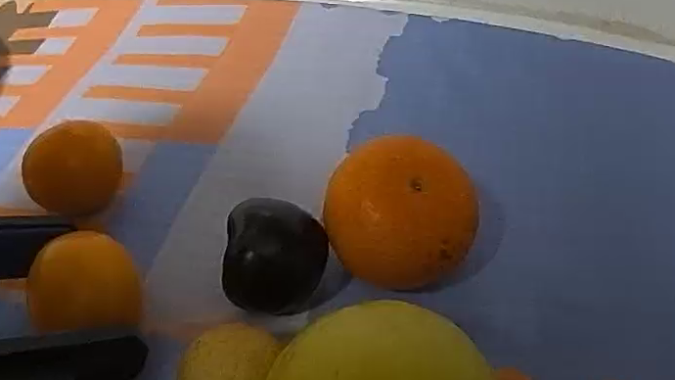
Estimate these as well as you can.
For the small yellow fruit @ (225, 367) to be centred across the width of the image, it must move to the right.
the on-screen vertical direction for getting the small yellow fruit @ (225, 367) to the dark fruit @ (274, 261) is up
